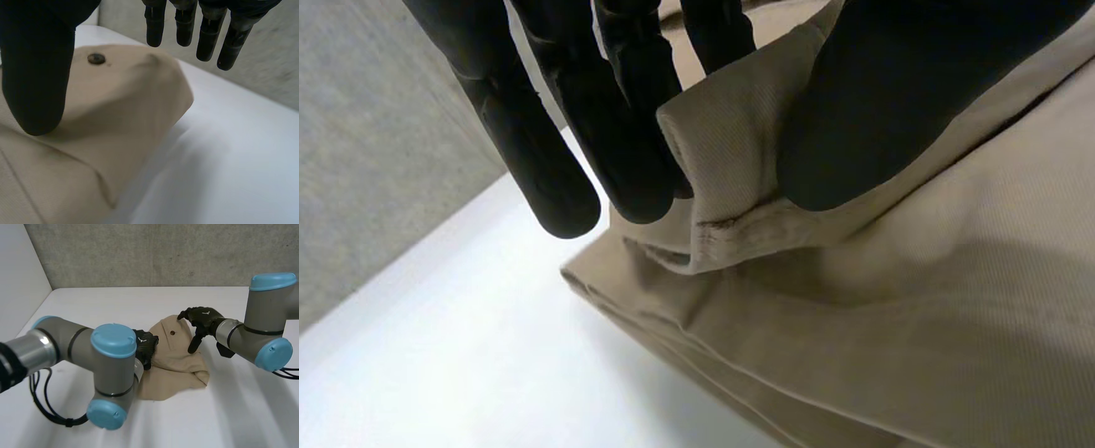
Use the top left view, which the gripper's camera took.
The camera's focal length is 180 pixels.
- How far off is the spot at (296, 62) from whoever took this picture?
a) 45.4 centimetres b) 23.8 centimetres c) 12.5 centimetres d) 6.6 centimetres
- a
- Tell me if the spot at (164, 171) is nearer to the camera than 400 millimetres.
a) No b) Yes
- b
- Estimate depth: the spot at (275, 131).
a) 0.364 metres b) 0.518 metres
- a
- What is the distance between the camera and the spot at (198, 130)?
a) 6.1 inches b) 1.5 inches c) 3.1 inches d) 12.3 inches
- d
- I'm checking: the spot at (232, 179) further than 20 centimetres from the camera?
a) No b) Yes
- b
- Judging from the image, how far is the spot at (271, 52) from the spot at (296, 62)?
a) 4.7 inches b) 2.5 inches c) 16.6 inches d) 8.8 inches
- b
